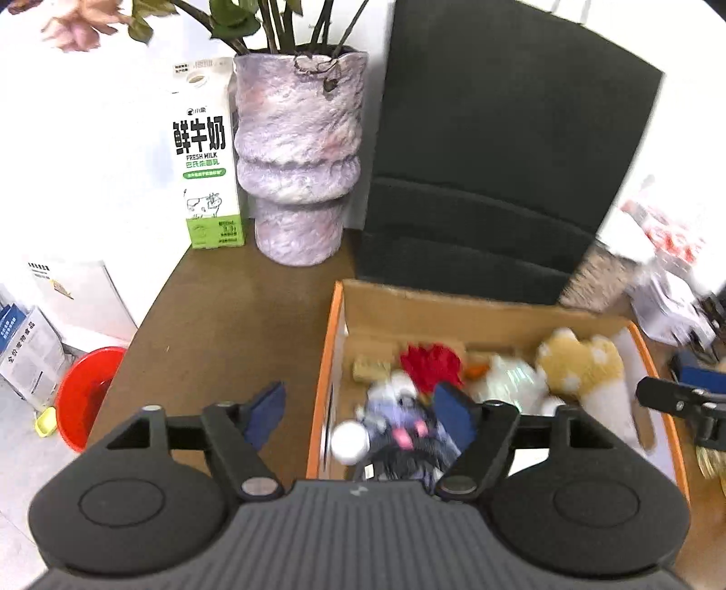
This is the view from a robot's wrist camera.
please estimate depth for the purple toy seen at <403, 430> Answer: 0.248 meters
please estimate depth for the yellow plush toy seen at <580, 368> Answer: 0.276 meters
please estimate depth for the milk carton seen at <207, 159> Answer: 0.316 meters
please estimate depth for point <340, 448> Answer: 0.244 meters
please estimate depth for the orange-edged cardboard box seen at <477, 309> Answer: 0.297 meters
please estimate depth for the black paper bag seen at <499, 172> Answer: 0.282 meters
